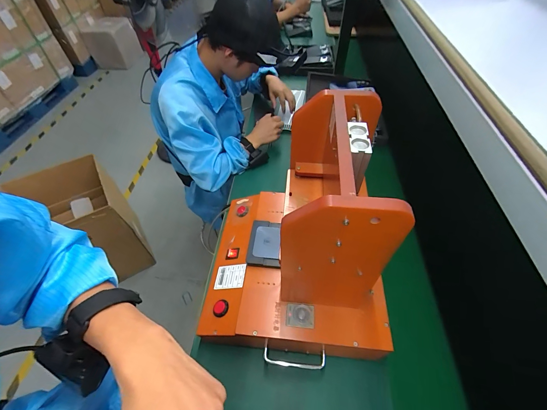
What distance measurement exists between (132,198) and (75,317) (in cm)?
179.4

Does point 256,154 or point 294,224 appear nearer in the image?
point 294,224

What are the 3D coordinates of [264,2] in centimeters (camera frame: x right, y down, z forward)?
(-2.3, -49.5, 64.4)

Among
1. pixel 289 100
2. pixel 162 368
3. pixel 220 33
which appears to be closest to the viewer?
pixel 162 368

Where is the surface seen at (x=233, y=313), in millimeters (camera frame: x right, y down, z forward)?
(-75, 201, 491)

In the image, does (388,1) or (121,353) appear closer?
(121,353)

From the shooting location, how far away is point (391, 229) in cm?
28.2

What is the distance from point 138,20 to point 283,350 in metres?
1.552

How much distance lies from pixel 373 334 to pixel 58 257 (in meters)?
0.468

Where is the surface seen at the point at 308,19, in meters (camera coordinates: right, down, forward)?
(0.221, -1.176, 1.670)

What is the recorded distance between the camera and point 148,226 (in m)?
1.752

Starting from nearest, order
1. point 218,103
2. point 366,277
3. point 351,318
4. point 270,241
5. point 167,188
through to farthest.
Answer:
point 366,277 < point 351,318 < point 270,241 < point 218,103 < point 167,188

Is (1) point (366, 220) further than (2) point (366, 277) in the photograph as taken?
No

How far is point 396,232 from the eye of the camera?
0.284 m

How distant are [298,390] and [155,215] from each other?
1.601m

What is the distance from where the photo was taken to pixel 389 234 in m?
0.290

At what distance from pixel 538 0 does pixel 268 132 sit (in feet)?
2.223

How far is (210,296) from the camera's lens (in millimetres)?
529

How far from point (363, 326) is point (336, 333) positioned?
1.90 inches

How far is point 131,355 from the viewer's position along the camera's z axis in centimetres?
23.8

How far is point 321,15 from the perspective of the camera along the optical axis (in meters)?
1.674

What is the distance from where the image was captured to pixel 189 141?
2.563ft

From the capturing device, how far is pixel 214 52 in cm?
75.1
